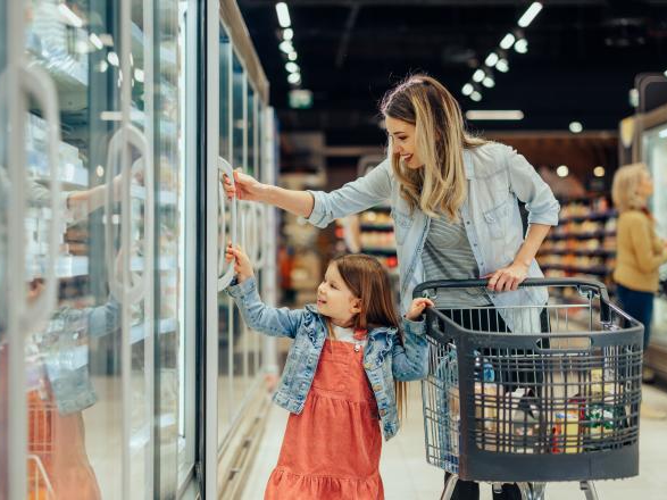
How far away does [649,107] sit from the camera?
722 centimetres

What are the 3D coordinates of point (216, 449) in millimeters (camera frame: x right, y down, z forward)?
(-355, 605, 2579)

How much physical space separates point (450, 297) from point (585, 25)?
27.4 ft

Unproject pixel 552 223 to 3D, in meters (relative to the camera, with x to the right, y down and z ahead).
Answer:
(0.65, -0.08, 2.52)

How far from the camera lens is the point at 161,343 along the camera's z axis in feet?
8.12

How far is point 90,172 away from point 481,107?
10.2m

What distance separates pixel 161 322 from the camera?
8.13ft

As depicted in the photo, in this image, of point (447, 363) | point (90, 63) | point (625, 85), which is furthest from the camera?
point (625, 85)

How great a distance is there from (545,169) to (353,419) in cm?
1435

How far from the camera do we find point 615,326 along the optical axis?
2.32 metres

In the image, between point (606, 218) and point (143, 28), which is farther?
point (606, 218)

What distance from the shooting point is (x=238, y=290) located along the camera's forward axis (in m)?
2.44

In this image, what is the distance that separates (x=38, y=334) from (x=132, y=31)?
90 centimetres

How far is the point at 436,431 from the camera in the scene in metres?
2.22

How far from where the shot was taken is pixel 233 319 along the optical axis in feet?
14.7

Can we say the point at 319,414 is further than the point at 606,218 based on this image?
No

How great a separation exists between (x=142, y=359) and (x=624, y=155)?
9.81m

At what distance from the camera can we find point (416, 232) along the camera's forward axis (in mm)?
2518

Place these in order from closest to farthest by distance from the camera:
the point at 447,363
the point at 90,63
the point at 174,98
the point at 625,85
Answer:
1. the point at 90,63
2. the point at 447,363
3. the point at 174,98
4. the point at 625,85

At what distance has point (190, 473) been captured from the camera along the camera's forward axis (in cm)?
296

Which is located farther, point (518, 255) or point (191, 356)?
point (191, 356)

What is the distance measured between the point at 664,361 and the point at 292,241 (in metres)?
12.6

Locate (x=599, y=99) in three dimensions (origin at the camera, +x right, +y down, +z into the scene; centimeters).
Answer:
(350, -198, 1122)
